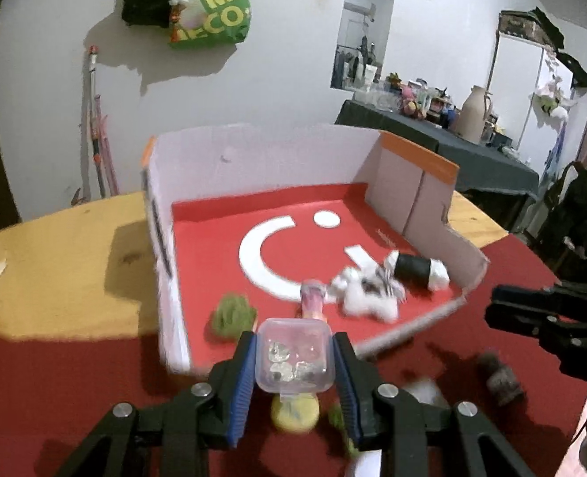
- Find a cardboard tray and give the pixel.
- x=259, y=159
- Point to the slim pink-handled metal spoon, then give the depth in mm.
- Not in view
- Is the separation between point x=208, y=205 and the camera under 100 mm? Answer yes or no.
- No
